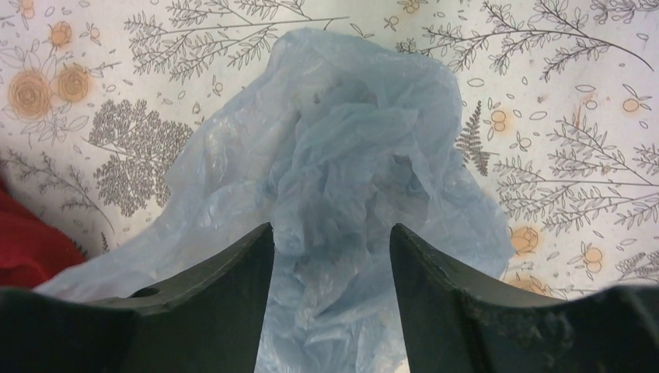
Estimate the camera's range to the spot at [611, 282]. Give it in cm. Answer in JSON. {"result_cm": 21.5}
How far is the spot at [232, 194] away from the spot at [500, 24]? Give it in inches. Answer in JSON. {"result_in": 8.1}
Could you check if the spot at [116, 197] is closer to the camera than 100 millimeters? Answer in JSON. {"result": false}
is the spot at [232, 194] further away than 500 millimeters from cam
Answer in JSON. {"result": false}
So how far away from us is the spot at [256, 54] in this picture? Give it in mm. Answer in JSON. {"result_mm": 238}
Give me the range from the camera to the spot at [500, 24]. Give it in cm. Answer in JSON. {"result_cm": 21.4}
